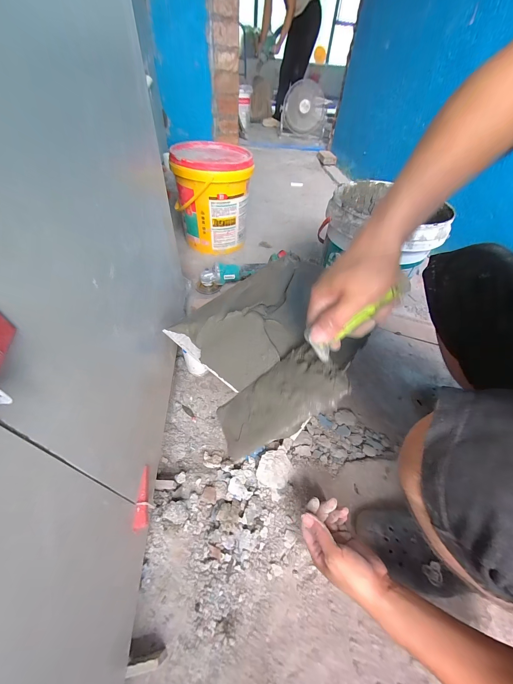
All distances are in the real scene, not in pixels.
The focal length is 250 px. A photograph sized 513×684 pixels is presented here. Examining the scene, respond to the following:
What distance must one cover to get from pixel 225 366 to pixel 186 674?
1.369 feet

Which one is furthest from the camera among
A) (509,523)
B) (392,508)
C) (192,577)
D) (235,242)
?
(235,242)

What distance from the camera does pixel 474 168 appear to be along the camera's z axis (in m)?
0.251

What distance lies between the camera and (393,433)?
0.615 m

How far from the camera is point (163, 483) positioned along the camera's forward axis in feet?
1.522

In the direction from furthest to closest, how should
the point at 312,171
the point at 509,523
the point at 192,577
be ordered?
the point at 312,171 > the point at 192,577 > the point at 509,523

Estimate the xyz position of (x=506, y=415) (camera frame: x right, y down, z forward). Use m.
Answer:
(0.171, 0.050, 0.169)

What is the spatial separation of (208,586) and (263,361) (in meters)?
0.363

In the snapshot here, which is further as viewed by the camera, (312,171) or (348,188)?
(312,171)

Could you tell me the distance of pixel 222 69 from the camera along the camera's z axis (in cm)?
157.0

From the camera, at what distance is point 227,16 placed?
1364 millimetres

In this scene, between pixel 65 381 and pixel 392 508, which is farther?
pixel 65 381

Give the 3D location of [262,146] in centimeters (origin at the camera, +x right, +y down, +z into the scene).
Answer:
(5.2, -172.5, 218.0)

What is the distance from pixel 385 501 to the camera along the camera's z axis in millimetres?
485

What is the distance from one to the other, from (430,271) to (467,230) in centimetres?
71.0

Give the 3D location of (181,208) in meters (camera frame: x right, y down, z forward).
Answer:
(-0.297, -0.529, 0.981)

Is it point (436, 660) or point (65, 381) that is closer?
point (436, 660)

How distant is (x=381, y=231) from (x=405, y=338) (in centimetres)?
73.4

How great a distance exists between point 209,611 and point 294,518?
185 millimetres

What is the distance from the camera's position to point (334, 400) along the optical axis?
29.8 cm

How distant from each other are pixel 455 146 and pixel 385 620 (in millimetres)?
523

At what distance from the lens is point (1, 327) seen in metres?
0.148

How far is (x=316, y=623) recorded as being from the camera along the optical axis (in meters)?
0.376
